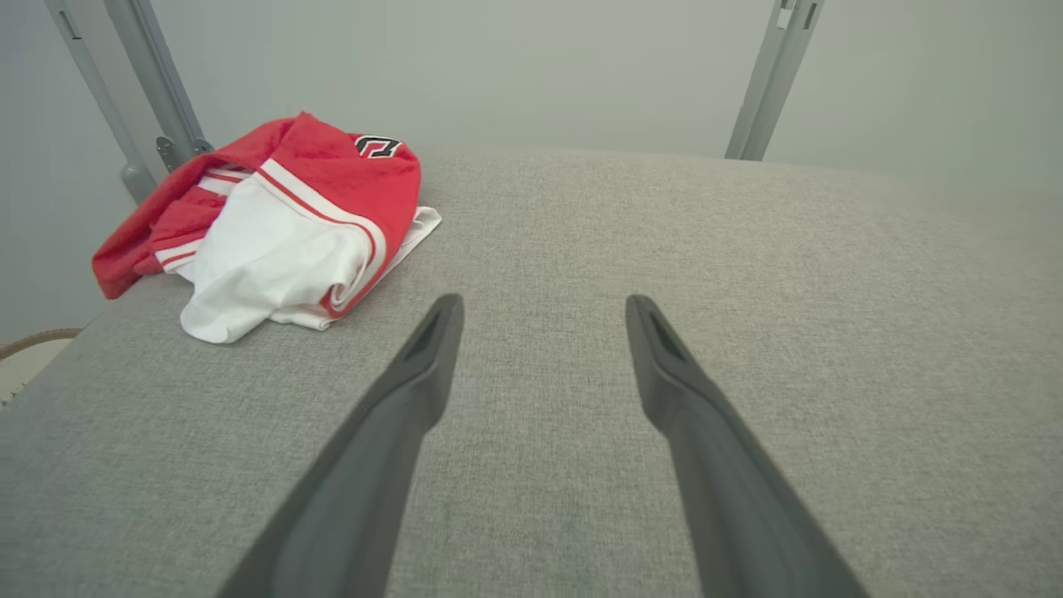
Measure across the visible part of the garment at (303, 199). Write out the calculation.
True size: about 17.5 cm
Edges: (181, 319), (370, 135)
Size in pixels = sqrt((370 - 181)^2 + (319 - 135)^2) = 264 px
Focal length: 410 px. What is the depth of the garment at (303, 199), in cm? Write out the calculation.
Distance = focal length * true size / size in pixels = 410 * 17.5 / 264 = 27.2 cm
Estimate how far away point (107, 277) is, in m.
0.280
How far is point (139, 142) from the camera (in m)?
0.653
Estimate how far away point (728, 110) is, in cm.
67.4
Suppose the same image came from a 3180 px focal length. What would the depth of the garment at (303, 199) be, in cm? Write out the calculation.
Distance = focal length * true size / size in pixels = 3180 * 17.5 / 264 = 210.8 cm
